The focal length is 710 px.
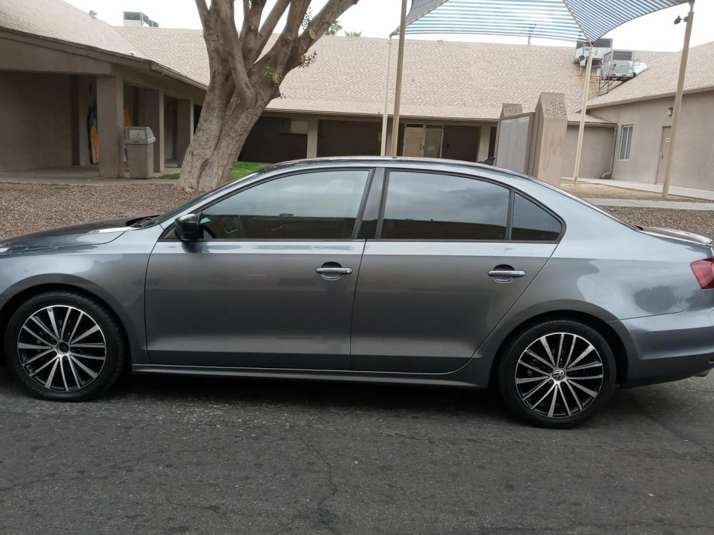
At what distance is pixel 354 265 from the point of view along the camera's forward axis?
431 cm

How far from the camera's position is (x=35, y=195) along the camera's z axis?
12.7 metres

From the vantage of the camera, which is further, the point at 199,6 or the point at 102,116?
the point at 102,116

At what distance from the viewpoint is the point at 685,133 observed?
2624 centimetres

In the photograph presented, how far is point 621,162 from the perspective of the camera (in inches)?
1225

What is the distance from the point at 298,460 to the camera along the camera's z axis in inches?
149

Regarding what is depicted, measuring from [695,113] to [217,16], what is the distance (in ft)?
63.8

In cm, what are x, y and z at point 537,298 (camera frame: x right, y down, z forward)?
(108, 18, 427)

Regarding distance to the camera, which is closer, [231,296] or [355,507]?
[355,507]

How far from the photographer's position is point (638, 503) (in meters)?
3.51

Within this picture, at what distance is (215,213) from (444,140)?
3043 cm

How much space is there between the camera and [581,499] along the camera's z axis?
11.5 ft

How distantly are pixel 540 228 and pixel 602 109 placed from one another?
3082 cm

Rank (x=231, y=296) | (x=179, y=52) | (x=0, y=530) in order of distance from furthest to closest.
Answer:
(x=179, y=52)
(x=231, y=296)
(x=0, y=530)

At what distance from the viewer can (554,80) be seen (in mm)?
33762

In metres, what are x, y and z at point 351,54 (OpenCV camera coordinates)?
(-0.30, -10.44, 35.14)

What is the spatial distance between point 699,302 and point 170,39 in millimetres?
32623

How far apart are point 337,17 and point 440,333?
11.0 metres

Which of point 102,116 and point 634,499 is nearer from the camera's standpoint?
point 634,499

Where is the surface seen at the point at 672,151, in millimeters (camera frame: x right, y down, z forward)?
(7773, -2850, 17862)

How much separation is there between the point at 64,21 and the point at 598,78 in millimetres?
23909

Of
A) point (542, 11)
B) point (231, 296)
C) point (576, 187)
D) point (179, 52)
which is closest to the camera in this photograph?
point (231, 296)

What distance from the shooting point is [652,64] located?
111 feet
